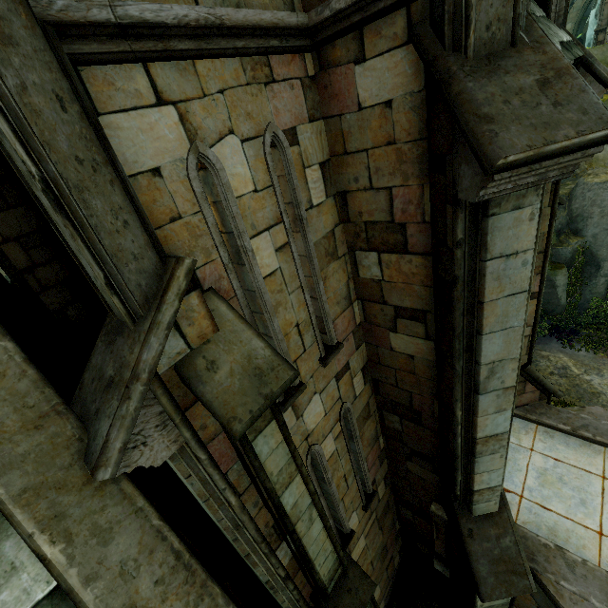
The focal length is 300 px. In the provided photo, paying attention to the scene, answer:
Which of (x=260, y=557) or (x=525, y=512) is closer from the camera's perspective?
(x=260, y=557)

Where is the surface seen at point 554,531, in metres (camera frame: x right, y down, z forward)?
(5.10, 4.64, 6.20)

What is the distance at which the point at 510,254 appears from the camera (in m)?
2.99

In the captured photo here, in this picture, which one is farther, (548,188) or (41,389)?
(548,188)

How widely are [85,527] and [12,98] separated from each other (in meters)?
2.69

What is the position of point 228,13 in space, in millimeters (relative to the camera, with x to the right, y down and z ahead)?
(-626, -2405, 2520)

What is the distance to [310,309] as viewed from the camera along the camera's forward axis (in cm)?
416

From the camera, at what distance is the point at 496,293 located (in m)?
3.19

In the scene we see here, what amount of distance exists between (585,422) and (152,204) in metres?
10.5

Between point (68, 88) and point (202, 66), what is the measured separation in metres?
1.23

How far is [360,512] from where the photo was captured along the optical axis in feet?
21.9

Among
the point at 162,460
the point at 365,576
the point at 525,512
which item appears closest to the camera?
the point at 162,460

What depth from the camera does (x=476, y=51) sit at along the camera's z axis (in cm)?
247

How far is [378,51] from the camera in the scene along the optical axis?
3.06 metres

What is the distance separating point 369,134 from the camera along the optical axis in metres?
3.54

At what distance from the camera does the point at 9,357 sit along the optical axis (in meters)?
2.31

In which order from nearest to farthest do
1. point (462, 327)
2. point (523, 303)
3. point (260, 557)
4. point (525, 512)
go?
point (523, 303)
point (462, 327)
point (260, 557)
point (525, 512)

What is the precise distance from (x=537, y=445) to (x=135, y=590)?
9.14 m

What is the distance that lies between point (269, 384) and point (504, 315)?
2.67 m

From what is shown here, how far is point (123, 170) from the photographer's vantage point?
2176 mm

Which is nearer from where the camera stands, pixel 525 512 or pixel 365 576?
pixel 365 576

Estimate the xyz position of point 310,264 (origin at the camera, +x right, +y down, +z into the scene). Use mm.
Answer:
(83, -529, 4078)

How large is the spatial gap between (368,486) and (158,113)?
7505 millimetres
